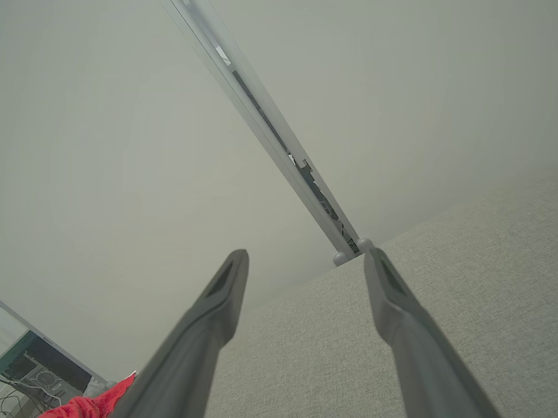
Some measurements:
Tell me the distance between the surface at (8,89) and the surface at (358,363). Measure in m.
0.898 meters.
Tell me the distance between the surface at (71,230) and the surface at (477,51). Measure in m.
1.054 meters.
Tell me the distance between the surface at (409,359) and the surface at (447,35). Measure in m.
0.696 meters.
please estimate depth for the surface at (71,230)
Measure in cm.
80.0 centimeters.
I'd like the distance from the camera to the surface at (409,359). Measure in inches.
2.6 inches.
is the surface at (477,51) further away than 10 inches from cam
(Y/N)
Y.
